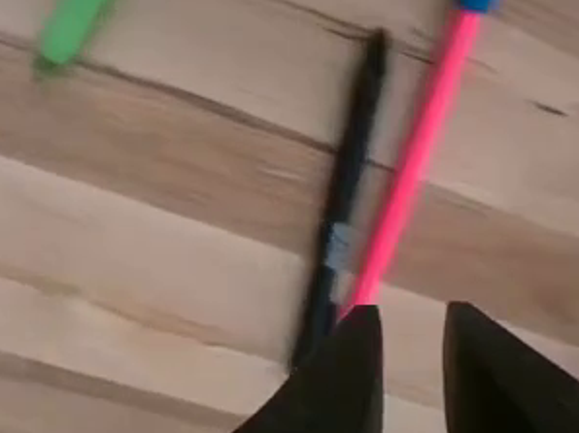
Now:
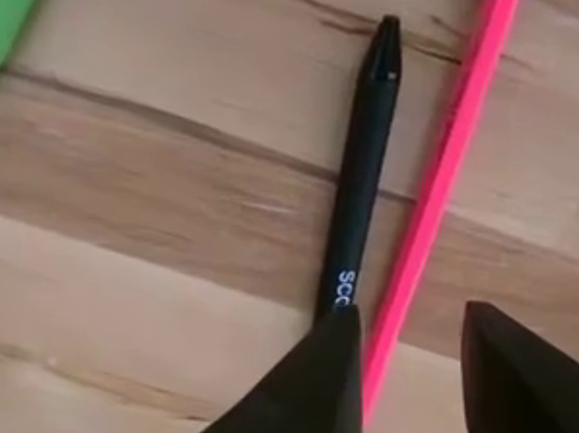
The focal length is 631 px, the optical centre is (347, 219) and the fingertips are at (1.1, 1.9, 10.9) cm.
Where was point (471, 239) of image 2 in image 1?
[438, 201]
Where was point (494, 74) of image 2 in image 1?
[460, 76]
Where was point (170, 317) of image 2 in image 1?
[196, 260]
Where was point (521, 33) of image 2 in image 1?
[481, 43]
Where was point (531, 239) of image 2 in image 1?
[486, 202]
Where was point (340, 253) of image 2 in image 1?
[336, 211]
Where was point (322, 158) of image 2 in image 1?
[324, 135]
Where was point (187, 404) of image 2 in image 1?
[208, 333]
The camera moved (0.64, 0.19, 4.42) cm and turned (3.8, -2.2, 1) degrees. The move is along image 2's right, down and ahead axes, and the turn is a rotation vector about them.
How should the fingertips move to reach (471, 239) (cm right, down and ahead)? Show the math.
Match in image 1: (438, 201)
Lens distortion: small
Without the rotation = (438, 201) rotated by (-3.8, 2.2, -1) degrees = (463, 241)
Parallax in x = 463 - 471 = -8 px, too small to triangulate
Depth ≈ 17.0 cm
Right of the camera = (x - centre x) * depth / focal length = (471 - 347) * 17.0 / 631 = 3.3 cm
Down from the camera = (y - centre y) * depth / focal length = (239 - 219) * 17.0 / 631 = 0.5 cm
Offset = (right, down, depth) - fingertips = (3.3, 0.5, 17.0) - (1.1, 1.9, 10.9) = (2.2, -1.4, 6.1) cm
Between the fingers? no
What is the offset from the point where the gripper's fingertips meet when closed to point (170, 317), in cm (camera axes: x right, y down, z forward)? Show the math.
Match in image 1: (196, 260)
Lens distortion: small
Without the rotation = (196, 260) rotated by (-3.8, 2.2, -1) degrees = (222, 304)
Parallax in x = 222 - 170 = 52 px
Pixels from centre = 222 - 347 = -125 px
Depth = (focal length * move right - pixels from centre * move ahead) / parallax = (631 * 0.64 - (-125) * 4.42) / 52 = (403.84 - (-552.5)) / 52 = 956.34 / 52 = 18.4 cm
Right of the camera = (x - centre x) * depth / focal length = (170 - 347) * 18.4 / 631 = -5.2 cm
Down from the camera = (y - centre y) * depth / focal length = (317 - 219) * 18.4 / 631 = 2.9 cm
Offset = (right, down, depth) - fingertips = (-5.2, 2.9, 18.4) - (1.1, 1.9, 10.9) = (-6.3, 1.0, 7.5) cm
Between the fingers? no
